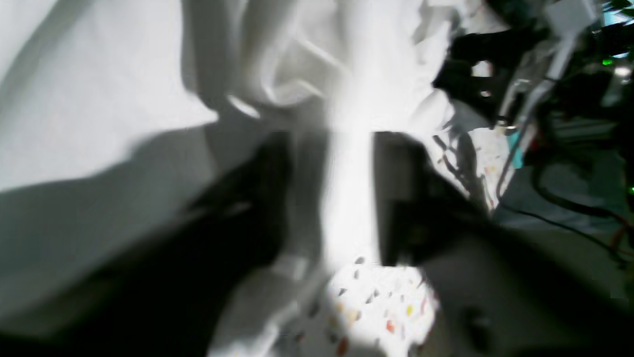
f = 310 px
Measured from the camera, the spot at 181,64 is 0.151 m away.
The spot at 139,51 is farther from the camera than the spot at 57,251 by 0.023 m.
In terms of distance to the camera, between the spot at 2,92 and the spot at 474,24 the larger belongs to the spot at 474,24.
In camera coordinates, the spot at 62,130 has a depth of 0.127 m.
The spot at 141,162 sits 0.138 m from the camera.
